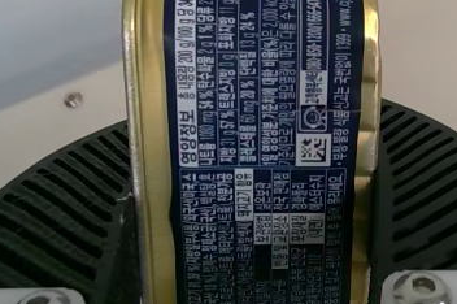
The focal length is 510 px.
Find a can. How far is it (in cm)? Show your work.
Position in the image: (251, 64)
Edges: (131, 162), (376, 154)
Size in the image = √((376 - 131)² + (162 - 154)²) = 245 px
Actual size ≈ 4.8 cm
Distance from the camera = focal length · actual size / size in the image = 510 · 4.8 / 245 = 10.0 cm
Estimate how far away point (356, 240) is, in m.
0.10
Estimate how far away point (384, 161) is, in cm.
10.6
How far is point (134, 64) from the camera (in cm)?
9.3
